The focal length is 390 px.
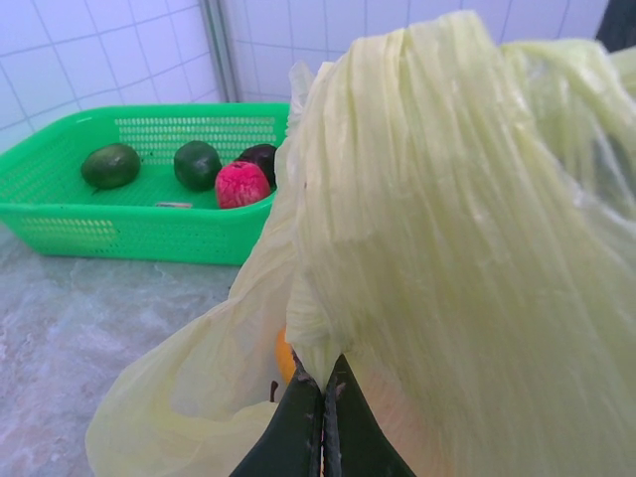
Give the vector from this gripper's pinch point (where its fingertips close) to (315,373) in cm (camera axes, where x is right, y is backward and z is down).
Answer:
(-0.2, 1.6, -0.6)

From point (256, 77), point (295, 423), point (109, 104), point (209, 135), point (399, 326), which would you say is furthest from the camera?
point (256, 77)

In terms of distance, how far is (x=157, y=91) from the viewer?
26.94 inches

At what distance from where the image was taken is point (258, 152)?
1.701ft

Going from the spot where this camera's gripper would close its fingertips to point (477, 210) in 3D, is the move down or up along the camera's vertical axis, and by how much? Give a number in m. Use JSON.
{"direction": "up", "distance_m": 0.039}

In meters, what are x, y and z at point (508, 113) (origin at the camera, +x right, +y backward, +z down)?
(0.034, -0.069, -0.023)

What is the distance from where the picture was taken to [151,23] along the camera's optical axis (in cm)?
63.8

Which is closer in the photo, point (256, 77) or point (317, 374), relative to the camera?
point (317, 374)

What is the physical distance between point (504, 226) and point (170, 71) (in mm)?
754

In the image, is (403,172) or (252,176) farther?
(252,176)

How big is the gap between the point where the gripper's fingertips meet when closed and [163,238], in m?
0.349

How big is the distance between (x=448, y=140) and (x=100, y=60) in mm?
670

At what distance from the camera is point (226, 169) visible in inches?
18.58

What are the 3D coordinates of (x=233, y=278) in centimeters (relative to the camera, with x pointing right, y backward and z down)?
(-9.0, -41.9, 4.1)

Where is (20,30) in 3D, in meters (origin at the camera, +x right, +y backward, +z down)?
(-0.374, -0.486, -0.265)

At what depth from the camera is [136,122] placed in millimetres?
576

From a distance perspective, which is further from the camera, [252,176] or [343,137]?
[252,176]

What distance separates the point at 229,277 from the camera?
1.380 ft

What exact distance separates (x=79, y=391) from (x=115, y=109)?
16.24 inches

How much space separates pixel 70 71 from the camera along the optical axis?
1.800 feet

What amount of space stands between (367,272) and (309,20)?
70.5 cm

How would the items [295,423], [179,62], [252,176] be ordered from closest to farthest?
[295,423] → [252,176] → [179,62]

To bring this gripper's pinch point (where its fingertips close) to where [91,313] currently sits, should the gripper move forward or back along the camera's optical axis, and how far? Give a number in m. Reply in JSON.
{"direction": "forward", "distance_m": 0.299}

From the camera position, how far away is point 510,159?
2.75 inches

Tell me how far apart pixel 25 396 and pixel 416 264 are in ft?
1.269

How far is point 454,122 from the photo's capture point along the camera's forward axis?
0.071 m

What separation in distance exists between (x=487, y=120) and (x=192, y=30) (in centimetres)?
78.5
